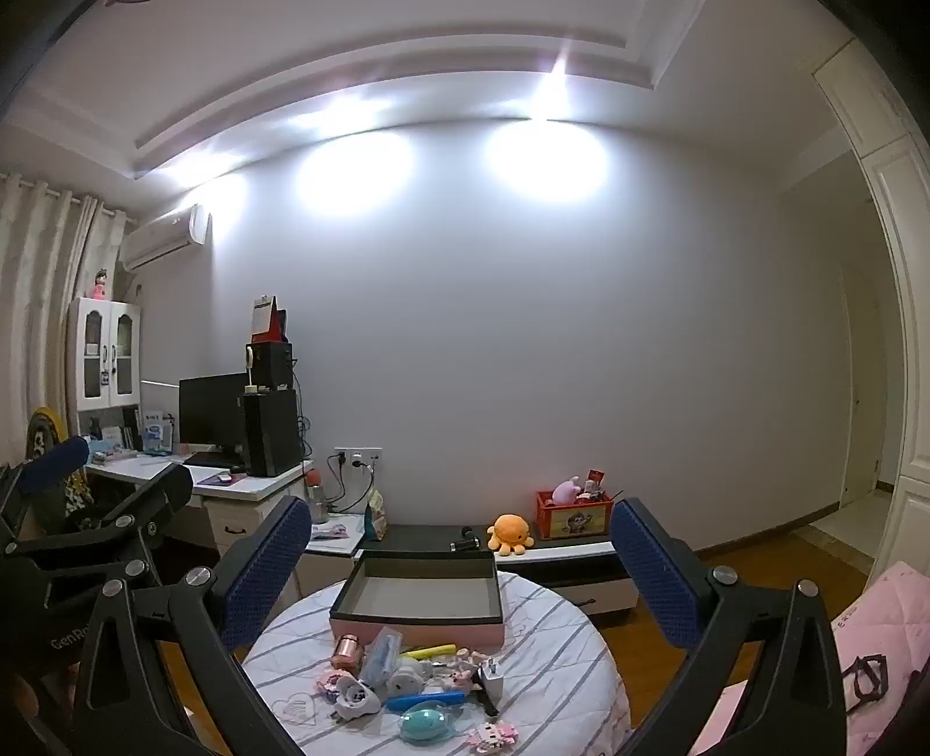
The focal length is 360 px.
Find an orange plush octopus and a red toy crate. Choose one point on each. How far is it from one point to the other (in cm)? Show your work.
Orange plush octopus: at (510, 534), depth ~ 135.7 cm
Red toy crate: at (573, 515), depth ~ 142.3 cm
Gap across the image ~ 28.6 cm
Depth gap = 142.3 - 135.7 = 6.6 cm
Total distance = sqrt(gap across the image**2 + depth gap**2) = sqrt(28.6**2 + 6.6**2) = 29.4 cm
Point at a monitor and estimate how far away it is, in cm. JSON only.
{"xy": [213, 416], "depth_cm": 151.8}
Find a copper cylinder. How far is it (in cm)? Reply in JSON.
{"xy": [347, 652], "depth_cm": 40.6}
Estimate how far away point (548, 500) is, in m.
1.519
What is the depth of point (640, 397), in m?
1.587
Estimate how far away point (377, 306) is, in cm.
161.8
